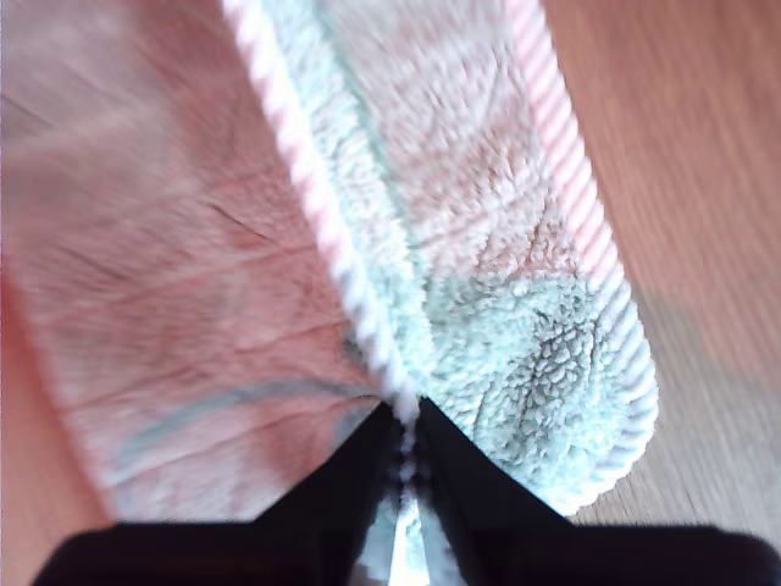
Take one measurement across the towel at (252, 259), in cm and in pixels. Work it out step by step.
Real size ≈ 16.5 cm
Edges: (11, 263), (615, 253)
Size in pixels = √((615 − 11)² + (263 − 253)²) = 604 px
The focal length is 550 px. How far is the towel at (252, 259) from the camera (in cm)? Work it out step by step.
Distance from the camera = focal length × real size ÷ size in pixels = 550 × 16.5 ÷ 604 = 15.0 cm
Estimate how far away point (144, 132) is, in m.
0.145
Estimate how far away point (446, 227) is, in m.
0.153
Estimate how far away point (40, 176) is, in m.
0.145
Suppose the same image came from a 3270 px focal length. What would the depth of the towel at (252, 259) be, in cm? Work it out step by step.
Distance from the camera = focal length × real size ÷ size in pixels = 3270 × 16.5 ÷ 604 = 89.3 cm
